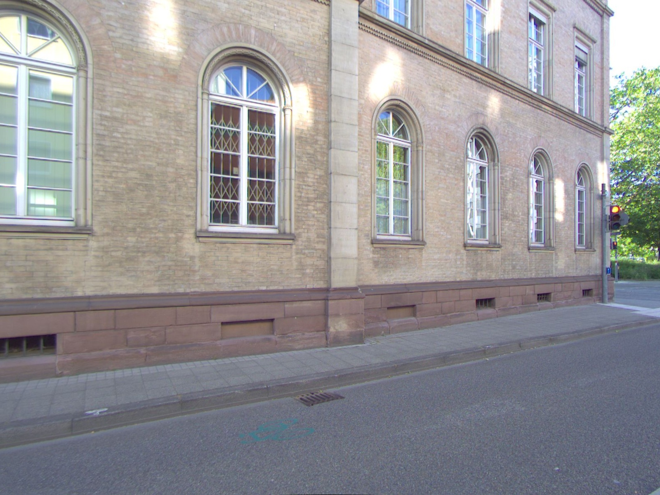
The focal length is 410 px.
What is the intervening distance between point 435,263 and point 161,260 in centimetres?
580

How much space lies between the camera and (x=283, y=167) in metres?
6.63

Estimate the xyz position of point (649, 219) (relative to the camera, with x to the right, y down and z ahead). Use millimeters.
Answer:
(31249, -2663, 39682)

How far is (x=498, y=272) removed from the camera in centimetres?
1064

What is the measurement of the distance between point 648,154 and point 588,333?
24.9 metres

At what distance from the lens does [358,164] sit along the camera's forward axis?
7686 mm

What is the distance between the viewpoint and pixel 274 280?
6.54 metres

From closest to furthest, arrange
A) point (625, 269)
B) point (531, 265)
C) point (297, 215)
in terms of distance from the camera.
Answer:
point (297, 215) → point (531, 265) → point (625, 269)

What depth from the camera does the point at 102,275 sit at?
17.7 feet

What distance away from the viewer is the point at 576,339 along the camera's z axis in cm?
804

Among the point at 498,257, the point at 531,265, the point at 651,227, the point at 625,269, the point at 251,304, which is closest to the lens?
the point at 251,304

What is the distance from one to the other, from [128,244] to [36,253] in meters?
1.04

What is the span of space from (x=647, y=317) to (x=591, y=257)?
4.00m

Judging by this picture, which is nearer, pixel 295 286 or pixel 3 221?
pixel 3 221

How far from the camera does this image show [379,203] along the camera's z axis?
8557 mm

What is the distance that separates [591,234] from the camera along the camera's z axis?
46.8ft

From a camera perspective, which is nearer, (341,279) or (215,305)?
(215,305)

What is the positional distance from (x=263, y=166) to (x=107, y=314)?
4.26 m

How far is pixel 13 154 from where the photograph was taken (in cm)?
515

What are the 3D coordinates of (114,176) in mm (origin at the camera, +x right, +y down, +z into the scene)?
(-2896, -913, 5473)

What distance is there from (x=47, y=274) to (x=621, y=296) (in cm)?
1792

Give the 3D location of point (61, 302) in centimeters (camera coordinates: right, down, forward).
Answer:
(-341, 68, 516)

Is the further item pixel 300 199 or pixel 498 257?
pixel 498 257
